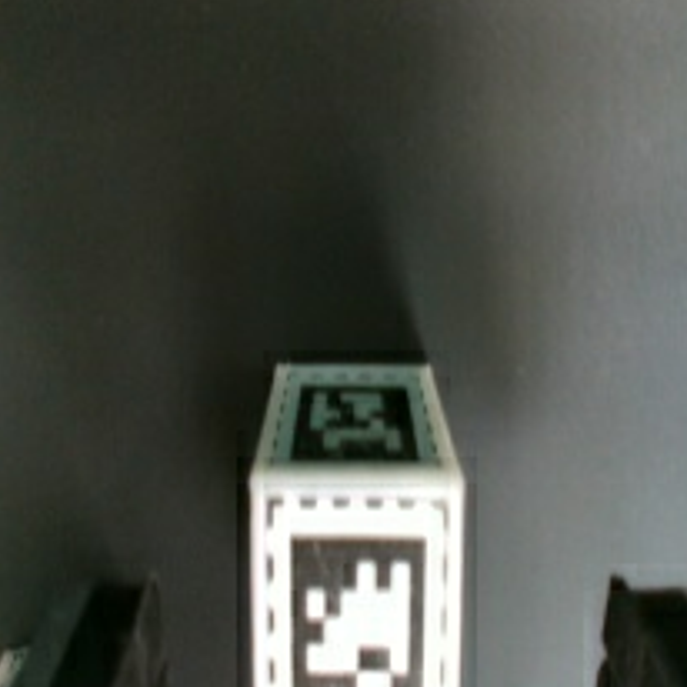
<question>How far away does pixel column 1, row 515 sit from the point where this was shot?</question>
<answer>Pixel column 1, row 515 sits about 10.9 centimeters away.</answer>
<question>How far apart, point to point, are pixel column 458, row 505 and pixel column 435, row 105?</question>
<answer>4.3 centimeters or so.</answer>
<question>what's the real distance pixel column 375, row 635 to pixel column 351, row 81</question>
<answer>It's about 5.4 centimeters.</answer>
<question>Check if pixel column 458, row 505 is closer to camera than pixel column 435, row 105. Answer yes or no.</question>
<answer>yes</answer>
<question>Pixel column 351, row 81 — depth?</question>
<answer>Depth: 9.6 centimeters.</answer>
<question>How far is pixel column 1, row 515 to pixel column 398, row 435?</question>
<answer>roughly 8.3 centimeters</answer>
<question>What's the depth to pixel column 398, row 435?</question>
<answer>I'd estimate 8.6 centimeters.</answer>
